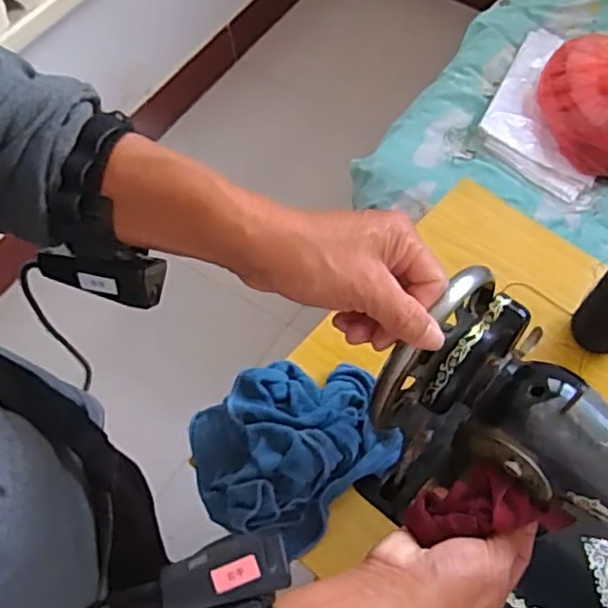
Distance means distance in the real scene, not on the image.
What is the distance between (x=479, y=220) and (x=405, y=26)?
159.0 centimetres

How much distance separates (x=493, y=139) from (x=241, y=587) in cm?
92.2

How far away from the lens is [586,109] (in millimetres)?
1047

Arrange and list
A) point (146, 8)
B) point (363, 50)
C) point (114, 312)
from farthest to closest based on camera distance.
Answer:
1. point (363, 50)
2. point (146, 8)
3. point (114, 312)

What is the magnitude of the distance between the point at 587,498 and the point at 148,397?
3.914 feet

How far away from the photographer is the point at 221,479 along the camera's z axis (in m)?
0.560

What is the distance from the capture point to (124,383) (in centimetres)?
146.6

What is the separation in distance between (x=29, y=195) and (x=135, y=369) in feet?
3.802

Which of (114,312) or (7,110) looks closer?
(7,110)

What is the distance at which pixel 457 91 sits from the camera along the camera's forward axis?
115.5 cm

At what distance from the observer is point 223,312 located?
59.10 inches

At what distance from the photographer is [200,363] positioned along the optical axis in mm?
1486

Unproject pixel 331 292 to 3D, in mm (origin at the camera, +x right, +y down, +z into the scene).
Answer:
(17, -6, 375)

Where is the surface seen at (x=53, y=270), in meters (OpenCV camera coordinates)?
(-0.152, -0.019, 0.427)

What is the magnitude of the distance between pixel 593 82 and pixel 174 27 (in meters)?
1.151

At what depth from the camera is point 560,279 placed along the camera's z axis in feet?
2.086

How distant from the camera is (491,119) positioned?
1.090 meters

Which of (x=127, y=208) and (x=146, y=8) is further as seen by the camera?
(x=146, y=8)

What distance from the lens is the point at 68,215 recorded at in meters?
0.375

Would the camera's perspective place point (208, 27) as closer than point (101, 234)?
No

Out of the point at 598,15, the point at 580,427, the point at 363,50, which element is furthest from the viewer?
the point at 363,50

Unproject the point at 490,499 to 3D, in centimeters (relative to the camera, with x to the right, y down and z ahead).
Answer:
(12.3, 12.9, 40.4)

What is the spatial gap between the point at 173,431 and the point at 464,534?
43.53 inches
